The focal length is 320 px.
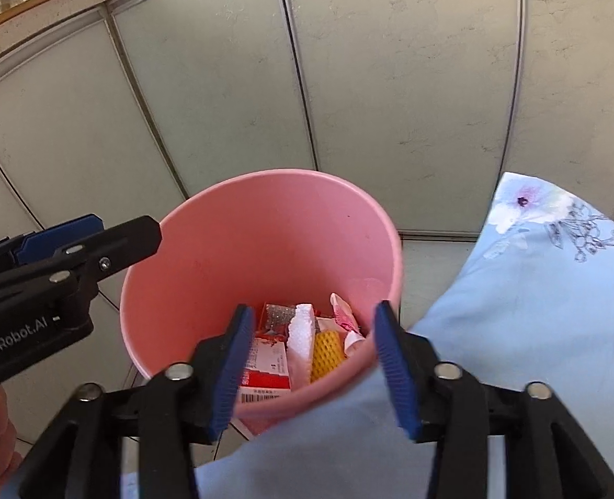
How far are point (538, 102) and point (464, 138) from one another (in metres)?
0.173

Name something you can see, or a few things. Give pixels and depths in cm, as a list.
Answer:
- flowered blue cloth [573,327]: 15.6 cm

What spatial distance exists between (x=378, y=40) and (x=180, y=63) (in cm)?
38.7

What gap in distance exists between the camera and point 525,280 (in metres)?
0.187

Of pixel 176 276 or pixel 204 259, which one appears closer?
pixel 176 276

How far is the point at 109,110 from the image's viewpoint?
534 millimetres

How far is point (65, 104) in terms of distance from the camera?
1.390 ft

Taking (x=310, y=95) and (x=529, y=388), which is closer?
(x=529, y=388)

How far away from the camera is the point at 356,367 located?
0.553 ft

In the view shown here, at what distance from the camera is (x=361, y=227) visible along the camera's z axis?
0.279m

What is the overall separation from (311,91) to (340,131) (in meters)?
0.099

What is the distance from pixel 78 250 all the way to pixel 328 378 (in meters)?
0.136

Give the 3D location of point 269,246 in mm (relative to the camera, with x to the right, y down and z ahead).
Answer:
(-41, -4, 352)

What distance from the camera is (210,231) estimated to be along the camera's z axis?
0.316m

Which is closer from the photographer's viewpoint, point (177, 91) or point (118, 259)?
point (118, 259)

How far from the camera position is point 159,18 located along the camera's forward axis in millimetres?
455

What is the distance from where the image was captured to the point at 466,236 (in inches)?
29.29

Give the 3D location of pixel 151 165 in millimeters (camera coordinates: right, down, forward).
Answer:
(-375, -197, 692)
